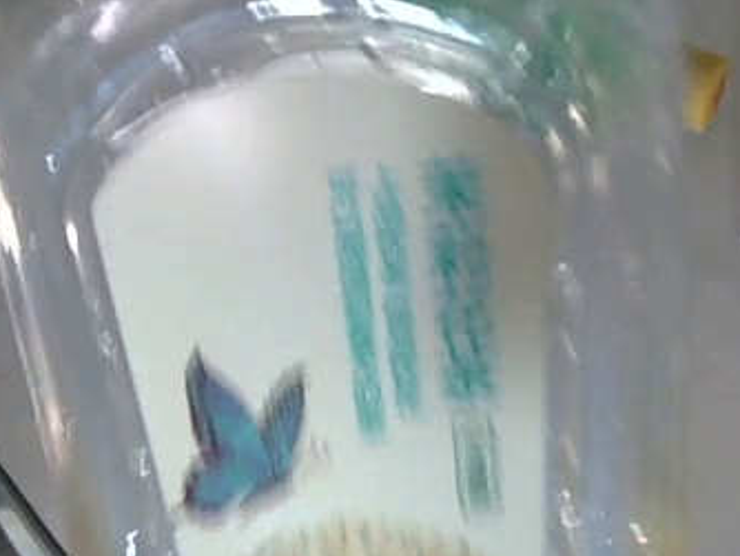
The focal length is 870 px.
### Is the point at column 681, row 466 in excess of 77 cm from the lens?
no

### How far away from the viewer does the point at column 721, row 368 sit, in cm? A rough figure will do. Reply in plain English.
The depth of the point at column 721, row 368 is 32 cm.

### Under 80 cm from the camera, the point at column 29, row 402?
yes

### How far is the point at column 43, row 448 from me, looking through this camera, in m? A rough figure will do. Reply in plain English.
Measured from the camera, the point at column 43, row 448 is 0.40 m away.

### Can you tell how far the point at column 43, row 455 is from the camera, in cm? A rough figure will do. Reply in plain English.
From the viewpoint of this photo, the point at column 43, row 455 is 40 cm away.

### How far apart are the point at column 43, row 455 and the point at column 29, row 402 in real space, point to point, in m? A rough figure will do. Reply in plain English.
The point at column 43, row 455 and the point at column 29, row 402 are 0.03 m apart.

